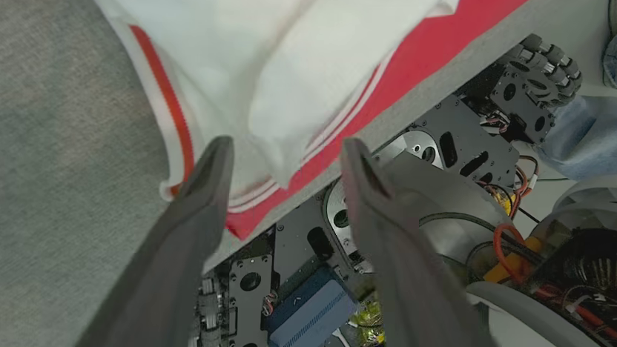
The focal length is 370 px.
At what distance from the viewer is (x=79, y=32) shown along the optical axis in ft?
0.313

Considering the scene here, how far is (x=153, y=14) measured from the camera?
8.9cm

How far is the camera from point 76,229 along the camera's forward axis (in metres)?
0.126

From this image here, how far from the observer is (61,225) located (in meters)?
0.122

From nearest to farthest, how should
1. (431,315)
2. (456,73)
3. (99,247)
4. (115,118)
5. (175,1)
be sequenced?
(431,315)
(175,1)
(115,118)
(99,247)
(456,73)

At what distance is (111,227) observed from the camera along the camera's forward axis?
13.3 centimetres

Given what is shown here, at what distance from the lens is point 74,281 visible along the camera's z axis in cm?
13.7

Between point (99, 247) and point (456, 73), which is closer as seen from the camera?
point (99, 247)

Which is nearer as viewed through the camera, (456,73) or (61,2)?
(61,2)

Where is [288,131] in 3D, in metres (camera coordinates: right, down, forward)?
(-0.006, -0.013, 0.112)

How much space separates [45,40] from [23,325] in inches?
4.39

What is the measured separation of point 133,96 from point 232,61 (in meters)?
0.037

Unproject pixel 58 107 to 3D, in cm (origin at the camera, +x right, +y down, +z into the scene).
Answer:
(-7.7, -2.0, 10.2)

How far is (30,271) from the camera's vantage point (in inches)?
4.92

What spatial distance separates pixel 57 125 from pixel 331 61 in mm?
88

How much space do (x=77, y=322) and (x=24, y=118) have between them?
9.3cm

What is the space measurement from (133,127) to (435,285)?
0.333ft

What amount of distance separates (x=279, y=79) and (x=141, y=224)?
0.272 ft

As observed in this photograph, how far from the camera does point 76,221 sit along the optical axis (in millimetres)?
124

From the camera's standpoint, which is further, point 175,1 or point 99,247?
point 99,247

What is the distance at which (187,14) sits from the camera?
0.092m

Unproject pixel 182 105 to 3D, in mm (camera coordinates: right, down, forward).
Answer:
(-39, -21, 108)

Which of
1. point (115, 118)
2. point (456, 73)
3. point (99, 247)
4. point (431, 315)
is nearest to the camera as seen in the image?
point (431, 315)
